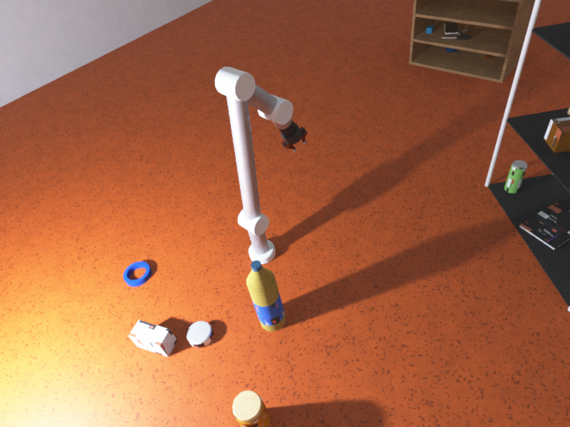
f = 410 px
Q1. From this vantage point, how far off is the box at (153, 338)?
A1. 1.32 metres

Q2. Looking at this photo, what's the depth of the can at (200, 334)?
A2. 1.36 metres

Q3. I'd like to know how much farther point (171, 272) is than point (224, 80) from where the camera is.
A3. 0.49 metres

Q4. Report the point-to-point distance between the can at (200, 334) and the jar at (251, 410).
A4. 0.37 metres

Q5. Find the real distance, not the image one, between the box at (153, 338) and point (256, 295).
A5. 0.39 metres

Q6. Which of these two is further from the camera: the jar at (251, 410), point (256, 295)?
A6. point (256, 295)

Q7. Point (481, 389) is how far from point (244, 305)?
A7. 0.78 metres

